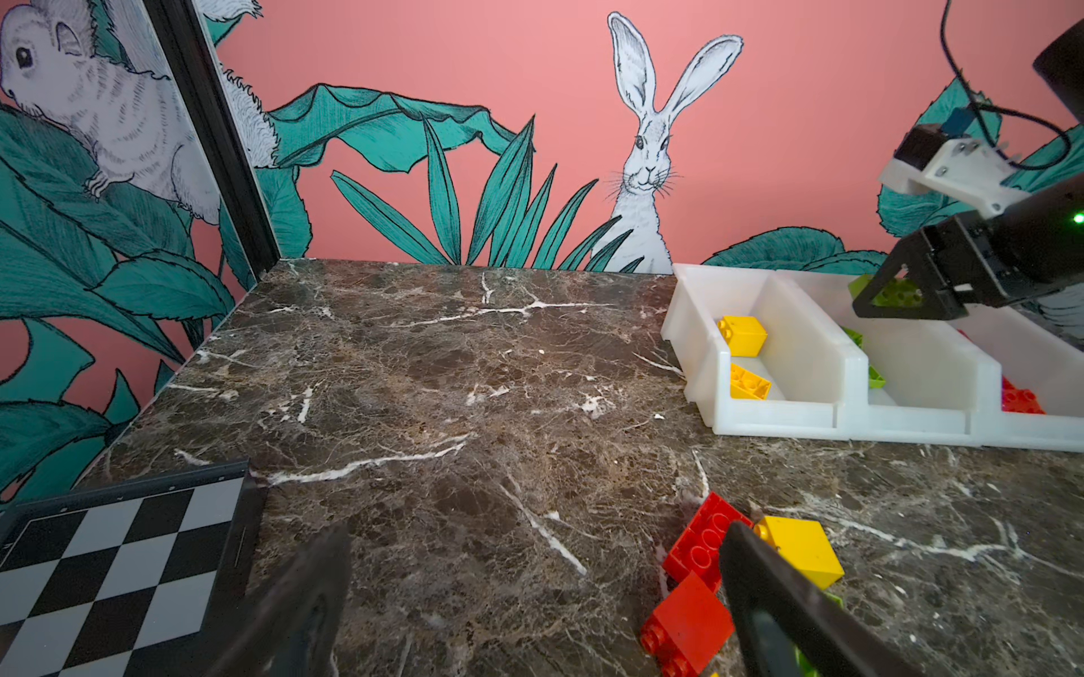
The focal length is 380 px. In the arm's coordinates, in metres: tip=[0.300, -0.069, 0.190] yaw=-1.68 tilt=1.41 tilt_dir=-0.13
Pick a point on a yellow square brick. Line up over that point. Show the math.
Yellow square brick: at (799, 539)
Where the gripper would land: below the picture
Offset right in the picture: about 0.190 m
Offset up in the picture: about 0.079 m
Picture right, in the arm's axes = (cos(yaw), sin(yaw)) = (cos(-1.68), sin(-1.68)) = (-0.109, -0.994)
Picture up, in the arm's axes = (-sin(yaw), cos(yaw)) = (0.994, -0.109)
Move = offset right * picture right + offset up * picture up = 0.190 * (-0.109, -0.994) + 0.079 * (0.994, -0.109) = (0.058, -0.197) m
New position = tip + move = (0.300, -0.069) + (0.058, -0.197) = (0.358, -0.266) m
Distance to move = sqrt(0.058^2 + (-0.197)^2) = 0.205 m
Lined up already (within 0.02 m)? 0.205 >= 0.02, so no
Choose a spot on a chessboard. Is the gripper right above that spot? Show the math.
Chessboard: at (122, 560)
Where the gripper would land: below the picture
Offset right in the picture: about -0.214 m
Offset up in the picture: about 0.052 m
Picture right, in the arm's axes = (cos(yaw), sin(yaw)) = (cos(-1.68), sin(-1.68)) = (-0.109, -0.994)
Picture up, in the arm's axes = (-sin(yaw), cos(yaw)) = (0.994, -0.109)
Move = offset right * picture right + offset up * picture up = -0.214 * (-0.109, -0.994) + 0.052 * (0.994, -0.109) = (0.075, 0.207) m
New position = tip + move = (0.300, -0.069) + (0.075, 0.207) = (0.375, 0.138) m
Distance to move = sqrt(0.075^2 + 0.207^2) = 0.220 m
Lined up (within 0.02 m)? 0.220 >= 0.02, so no
